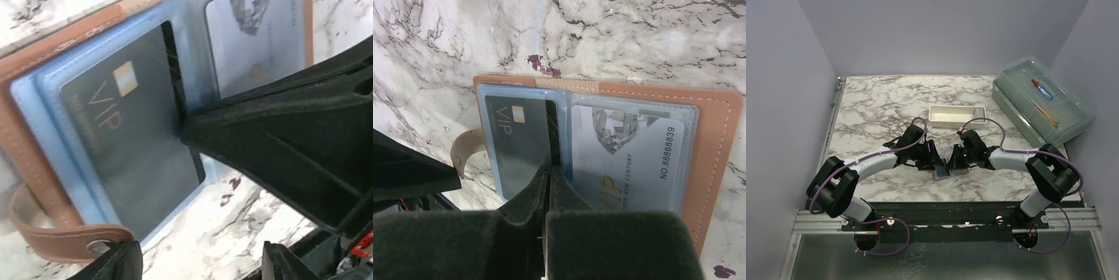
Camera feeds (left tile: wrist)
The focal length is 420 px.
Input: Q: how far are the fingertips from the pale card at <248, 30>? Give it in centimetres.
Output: approx. 10.5 centimetres
